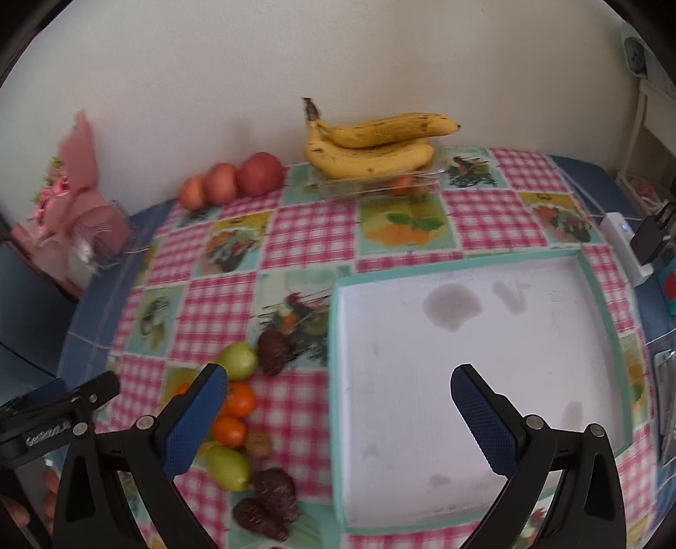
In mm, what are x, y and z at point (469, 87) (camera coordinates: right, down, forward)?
(214, -313, 314)

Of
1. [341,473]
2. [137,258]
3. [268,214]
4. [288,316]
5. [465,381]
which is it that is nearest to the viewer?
[465,381]

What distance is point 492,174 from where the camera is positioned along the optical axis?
1.148 ft

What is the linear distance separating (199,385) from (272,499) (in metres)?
0.158

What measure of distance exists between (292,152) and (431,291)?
1.189 ft

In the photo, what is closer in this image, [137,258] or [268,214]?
[268,214]

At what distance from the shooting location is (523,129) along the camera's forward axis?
34.4 centimetres

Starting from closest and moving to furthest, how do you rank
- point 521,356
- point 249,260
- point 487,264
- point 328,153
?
point 521,356 → point 487,264 → point 328,153 → point 249,260

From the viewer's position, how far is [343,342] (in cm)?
24.5

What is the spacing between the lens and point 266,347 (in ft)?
0.777

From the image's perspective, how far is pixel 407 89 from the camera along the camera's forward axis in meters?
0.340

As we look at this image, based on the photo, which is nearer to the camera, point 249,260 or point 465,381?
point 465,381

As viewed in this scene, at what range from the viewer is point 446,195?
33.9 cm

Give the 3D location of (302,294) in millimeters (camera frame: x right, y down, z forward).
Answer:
(-40, 23, 294)

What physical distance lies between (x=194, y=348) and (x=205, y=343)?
19 mm

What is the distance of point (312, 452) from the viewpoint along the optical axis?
19.5 centimetres

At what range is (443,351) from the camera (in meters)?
0.220

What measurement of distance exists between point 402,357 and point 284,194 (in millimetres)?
319

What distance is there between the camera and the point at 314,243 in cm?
32.7

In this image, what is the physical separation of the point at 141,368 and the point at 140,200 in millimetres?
491

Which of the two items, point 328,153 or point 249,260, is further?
point 249,260

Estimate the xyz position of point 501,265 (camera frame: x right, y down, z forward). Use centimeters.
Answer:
(16.9, -1.2, 23.6)

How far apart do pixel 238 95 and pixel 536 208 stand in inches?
20.01
